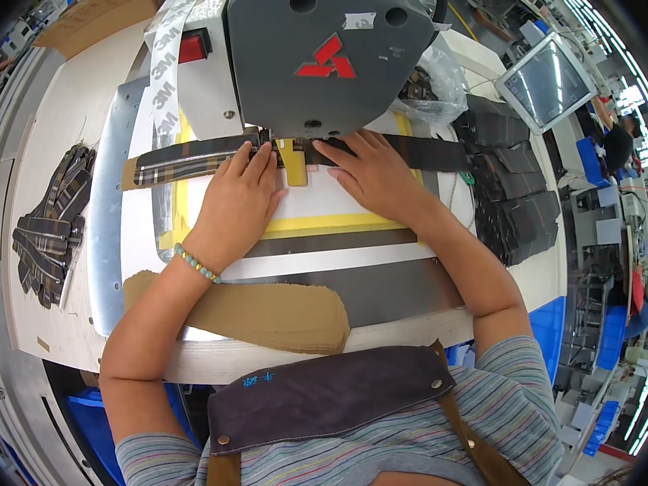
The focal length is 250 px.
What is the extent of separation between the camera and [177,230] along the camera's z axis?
0.285 m

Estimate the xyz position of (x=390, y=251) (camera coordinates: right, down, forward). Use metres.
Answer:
(0.090, 0.011, 0.333)

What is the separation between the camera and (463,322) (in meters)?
0.361

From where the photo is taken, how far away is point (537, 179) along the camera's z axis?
402 mm

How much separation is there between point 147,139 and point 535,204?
2.276 feet

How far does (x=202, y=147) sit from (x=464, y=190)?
1.349ft

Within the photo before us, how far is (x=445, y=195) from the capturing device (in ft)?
1.181

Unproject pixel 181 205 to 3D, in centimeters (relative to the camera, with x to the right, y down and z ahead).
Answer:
(-18.8, -5.2, 29.0)

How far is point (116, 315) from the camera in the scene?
10.09 inches

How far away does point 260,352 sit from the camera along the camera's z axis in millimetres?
298

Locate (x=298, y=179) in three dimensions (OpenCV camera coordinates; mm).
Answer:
(-32, -83, 315)

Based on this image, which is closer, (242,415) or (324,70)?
(324,70)

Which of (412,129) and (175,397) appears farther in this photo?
(175,397)

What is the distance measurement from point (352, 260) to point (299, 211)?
9.3 cm

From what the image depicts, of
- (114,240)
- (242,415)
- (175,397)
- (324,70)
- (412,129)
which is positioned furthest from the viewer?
(175,397)

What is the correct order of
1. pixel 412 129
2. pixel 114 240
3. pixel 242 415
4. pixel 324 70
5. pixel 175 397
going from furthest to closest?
pixel 175 397 > pixel 412 129 > pixel 114 240 > pixel 242 415 > pixel 324 70

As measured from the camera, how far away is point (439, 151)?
362 millimetres

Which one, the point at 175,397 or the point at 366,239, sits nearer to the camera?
the point at 366,239

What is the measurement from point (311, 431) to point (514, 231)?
424 millimetres

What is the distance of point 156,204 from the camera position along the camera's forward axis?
28.2 cm

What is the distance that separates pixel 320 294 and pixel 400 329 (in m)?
0.138

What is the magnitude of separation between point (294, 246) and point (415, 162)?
0.223m

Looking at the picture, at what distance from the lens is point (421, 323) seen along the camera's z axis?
0.346m
